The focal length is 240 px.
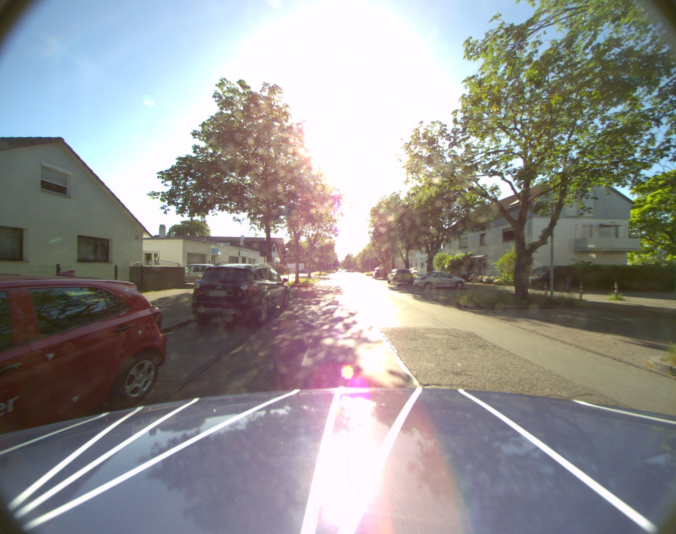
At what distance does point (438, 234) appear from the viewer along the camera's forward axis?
64.6ft

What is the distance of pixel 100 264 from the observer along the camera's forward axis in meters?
12.0

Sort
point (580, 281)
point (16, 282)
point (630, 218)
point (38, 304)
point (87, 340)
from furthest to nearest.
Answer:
point (630, 218) > point (580, 281) > point (16, 282) > point (87, 340) > point (38, 304)

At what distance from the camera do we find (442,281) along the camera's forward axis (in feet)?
58.3

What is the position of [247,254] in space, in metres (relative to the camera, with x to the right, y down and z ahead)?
(-11.71, -1.98, 30.16)

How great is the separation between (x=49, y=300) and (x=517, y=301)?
44.0ft

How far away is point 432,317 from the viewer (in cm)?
827

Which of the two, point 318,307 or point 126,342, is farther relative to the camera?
point 318,307

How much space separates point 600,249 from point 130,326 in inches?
1169

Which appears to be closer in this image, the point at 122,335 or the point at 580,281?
the point at 122,335

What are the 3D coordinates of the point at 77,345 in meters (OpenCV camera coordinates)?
(-2.40, 0.70, 2.17)

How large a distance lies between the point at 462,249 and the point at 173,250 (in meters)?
31.9

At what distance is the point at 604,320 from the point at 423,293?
8920 mm

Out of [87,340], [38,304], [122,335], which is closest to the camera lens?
[38,304]

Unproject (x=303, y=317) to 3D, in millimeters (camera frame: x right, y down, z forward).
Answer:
(-1241, 1630, 8157)

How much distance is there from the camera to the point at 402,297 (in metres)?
13.4

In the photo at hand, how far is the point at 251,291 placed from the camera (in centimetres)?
593

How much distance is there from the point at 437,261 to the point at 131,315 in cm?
3488

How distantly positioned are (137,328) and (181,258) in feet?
59.2

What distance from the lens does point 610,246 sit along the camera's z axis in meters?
19.9

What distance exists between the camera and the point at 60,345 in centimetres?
230

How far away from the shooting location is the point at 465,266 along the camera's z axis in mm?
28975

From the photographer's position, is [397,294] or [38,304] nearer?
[38,304]
